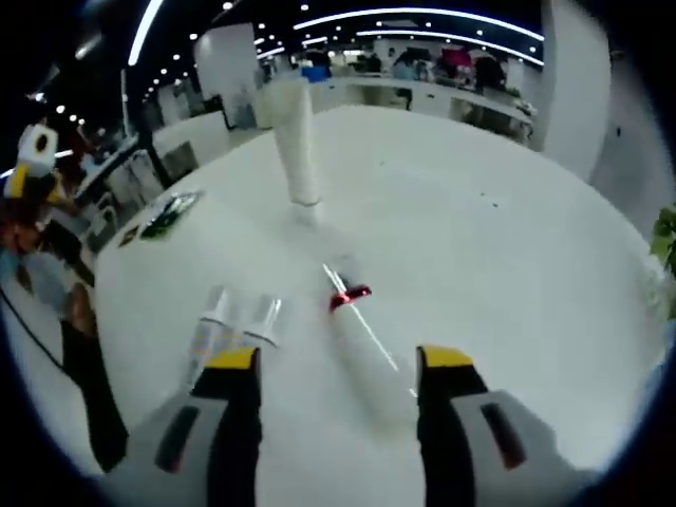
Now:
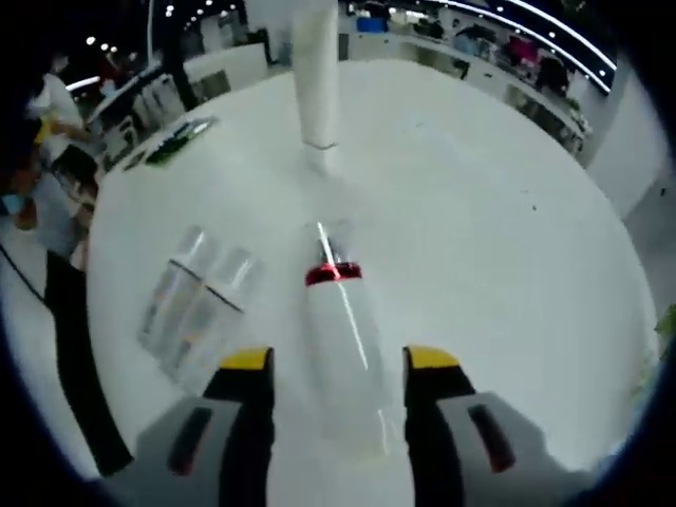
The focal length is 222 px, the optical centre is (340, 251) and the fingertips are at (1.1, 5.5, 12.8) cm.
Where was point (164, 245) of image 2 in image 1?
[186, 307]
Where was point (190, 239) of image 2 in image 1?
[214, 296]
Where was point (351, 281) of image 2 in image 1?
[360, 300]
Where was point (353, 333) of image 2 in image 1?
[376, 344]
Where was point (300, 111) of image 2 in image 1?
[287, 173]
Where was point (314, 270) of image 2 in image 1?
[332, 300]
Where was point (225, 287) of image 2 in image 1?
[261, 329]
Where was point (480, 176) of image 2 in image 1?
[447, 194]
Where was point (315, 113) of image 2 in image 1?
[300, 174]
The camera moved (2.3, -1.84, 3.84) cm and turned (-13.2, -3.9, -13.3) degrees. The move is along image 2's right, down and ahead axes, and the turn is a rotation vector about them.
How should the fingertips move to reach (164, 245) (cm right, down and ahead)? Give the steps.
Match in image 1: (186, 307)
Lens distortion: too large to triangulate
Estimated depth ≈ 19.2 cm
Right of the camera ≈ -19.8 cm
Down from the camera ≈ -0.7 cm
Offset = (right, down, depth) − fingertips = (-19.8, -0.7, 19.2) − (1.1, 5.5, 12.8) = (-20.9, -6.2, 6.4) cm
If I closed now, would that point be between the fingertips? no
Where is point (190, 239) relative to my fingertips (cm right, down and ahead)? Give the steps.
Match in image 1: (214, 296)
Lens distortion: too large to triangulate
Estimated depth ≈ 18.7 cm
Right of the camera ≈ -15.1 cm
Down from the camera ≈ -1.3 cm
Offset = (right, down, depth) − fingertips = (-15.1, -1.3, 18.7) − (1.1, 5.5, 12.8) = (-16.2, -6.8, 5.9) cm
If I closed now, would that point be between the fingertips? no
